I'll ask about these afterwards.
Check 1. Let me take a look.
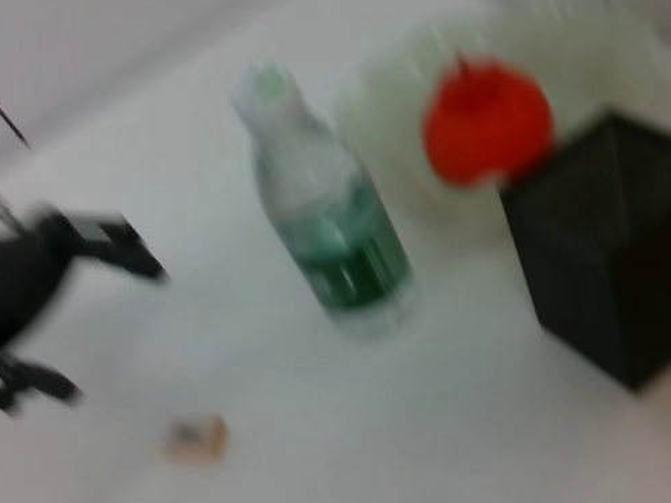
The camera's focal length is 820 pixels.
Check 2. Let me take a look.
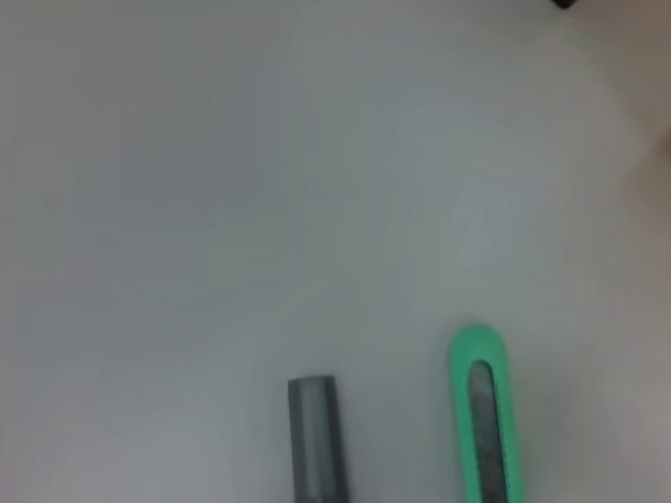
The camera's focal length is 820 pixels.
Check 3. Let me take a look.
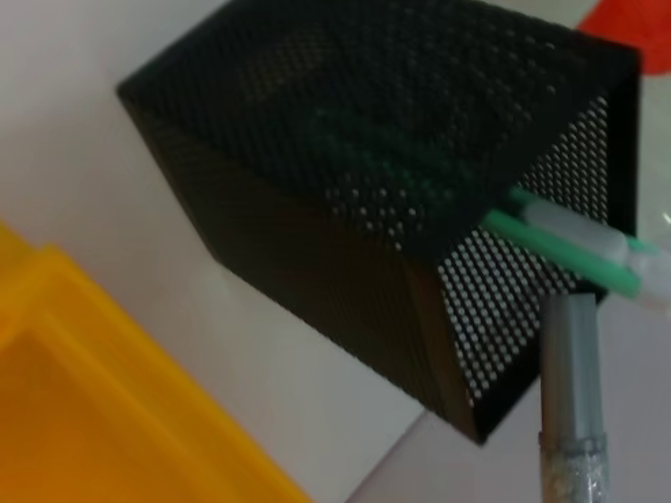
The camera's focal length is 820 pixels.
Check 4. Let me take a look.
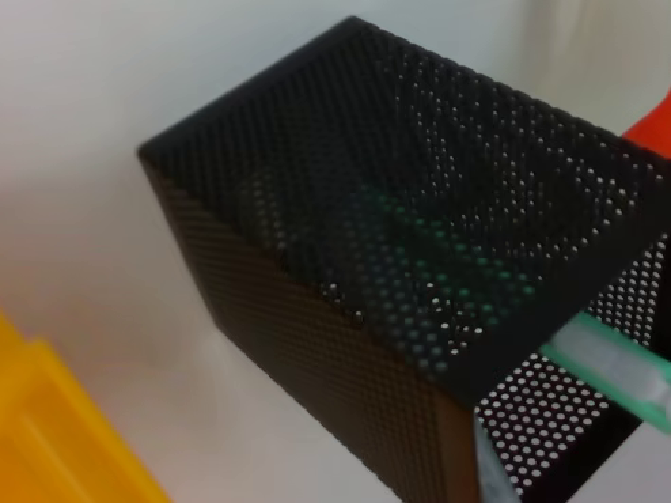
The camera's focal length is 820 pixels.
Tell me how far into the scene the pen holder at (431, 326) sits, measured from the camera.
14.5 centimeters
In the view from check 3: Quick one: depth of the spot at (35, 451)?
24.5 centimeters
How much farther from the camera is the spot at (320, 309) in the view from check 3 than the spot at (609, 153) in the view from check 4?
5.0 centimeters
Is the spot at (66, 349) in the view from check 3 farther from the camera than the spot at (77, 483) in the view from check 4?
Yep
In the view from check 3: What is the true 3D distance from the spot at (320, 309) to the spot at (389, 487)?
20.2 centimeters
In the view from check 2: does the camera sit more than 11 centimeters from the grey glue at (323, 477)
Yep
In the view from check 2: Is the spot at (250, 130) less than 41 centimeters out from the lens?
Yep
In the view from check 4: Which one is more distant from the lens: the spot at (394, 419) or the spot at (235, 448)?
The spot at (235, 448)
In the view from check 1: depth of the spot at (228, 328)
54.9 centimeters
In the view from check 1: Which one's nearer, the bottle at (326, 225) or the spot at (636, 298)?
The spot at (636, 298)
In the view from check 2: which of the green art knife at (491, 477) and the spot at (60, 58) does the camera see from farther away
The spot at (60, 58)
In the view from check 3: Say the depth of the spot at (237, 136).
19.1 centimeters
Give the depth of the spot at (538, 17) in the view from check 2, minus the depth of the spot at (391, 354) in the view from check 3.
3.9 centimeters
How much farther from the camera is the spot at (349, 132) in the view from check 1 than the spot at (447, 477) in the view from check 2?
37.9 centimeters
